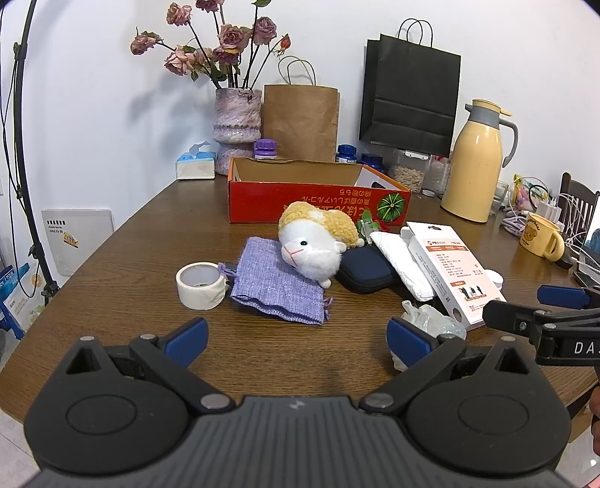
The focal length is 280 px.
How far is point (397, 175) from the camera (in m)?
0.75
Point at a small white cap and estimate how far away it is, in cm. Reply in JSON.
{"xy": [497, 275], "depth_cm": 34.6}
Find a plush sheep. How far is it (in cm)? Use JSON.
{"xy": [315, 236], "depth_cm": 29.0}
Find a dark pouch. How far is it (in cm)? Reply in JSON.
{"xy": [365, 271], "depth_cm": 30.9}
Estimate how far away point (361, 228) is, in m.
0.41
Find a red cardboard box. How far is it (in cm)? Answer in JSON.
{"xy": [261, 187], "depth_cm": 42.5}
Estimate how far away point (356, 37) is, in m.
0.64
